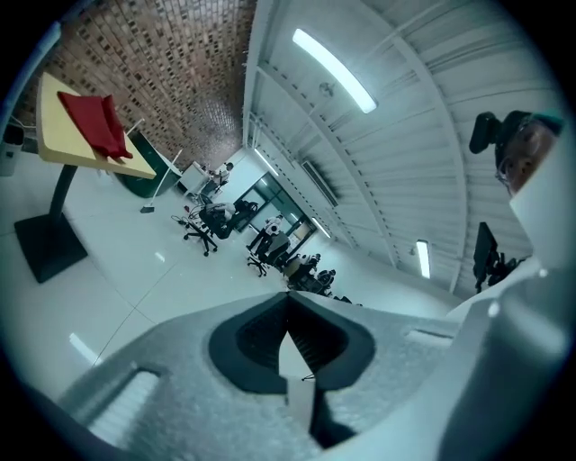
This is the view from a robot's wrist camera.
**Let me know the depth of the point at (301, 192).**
Around 4.83 meters.

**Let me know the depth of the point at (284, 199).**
Around 4.76 meters.

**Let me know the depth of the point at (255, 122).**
Around 2.99 meters.

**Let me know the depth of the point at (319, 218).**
Around 4.98 meters.

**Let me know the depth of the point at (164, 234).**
Around 1.36 meters.

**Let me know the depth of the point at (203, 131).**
Around 2.19 meters.

